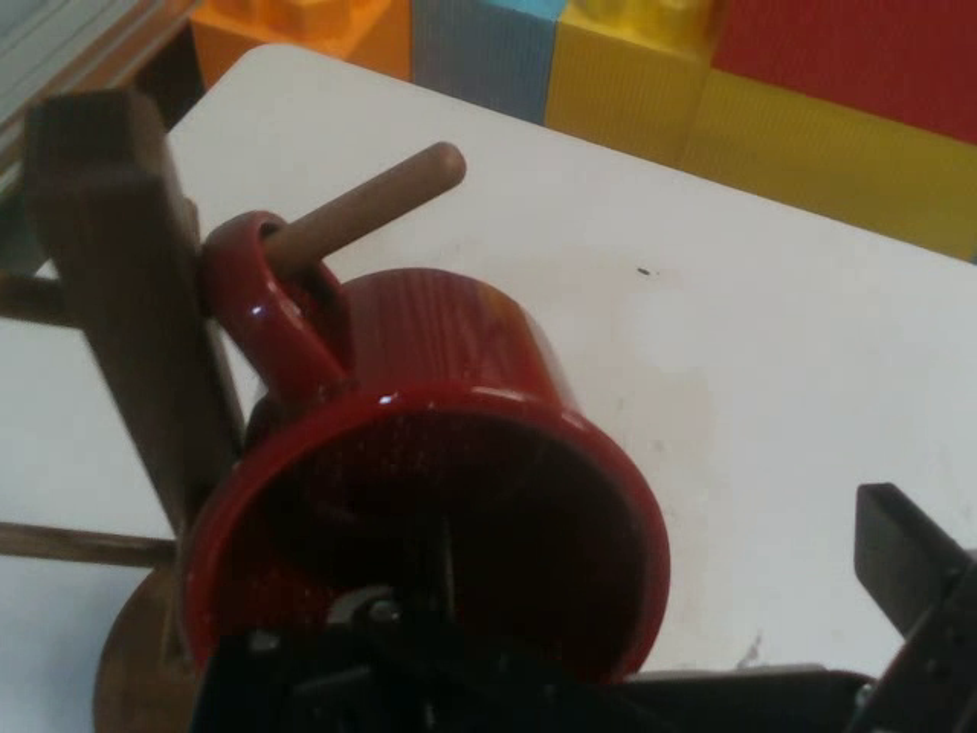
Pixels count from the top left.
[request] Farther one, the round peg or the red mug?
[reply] It would be the red mug.
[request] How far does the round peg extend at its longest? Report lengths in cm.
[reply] Approximately 4.5 centimetres.
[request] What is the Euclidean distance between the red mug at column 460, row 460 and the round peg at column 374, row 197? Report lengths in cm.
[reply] Just about 8.1 centimetres.
